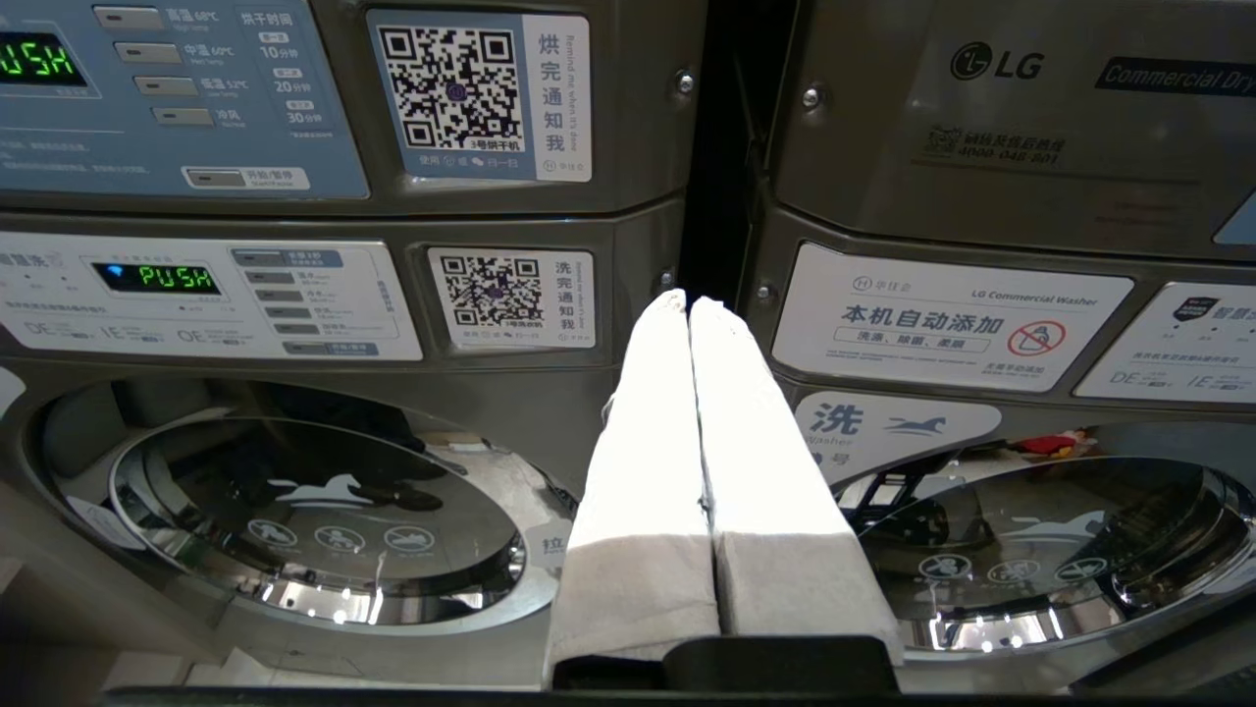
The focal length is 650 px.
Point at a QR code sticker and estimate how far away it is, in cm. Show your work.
Pixel: (451, 62)
Endpoints: (392, 88), (520, 88)
Span in the image = 520 − 392 = 128 px
Physical span ≈ 6.1 cm
Distance = focal length × physical span / span in the image = 650 × 6.1 / 128 = 31.0 cm
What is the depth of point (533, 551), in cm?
69.2
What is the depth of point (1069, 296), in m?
0.38
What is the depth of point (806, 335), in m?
0.43
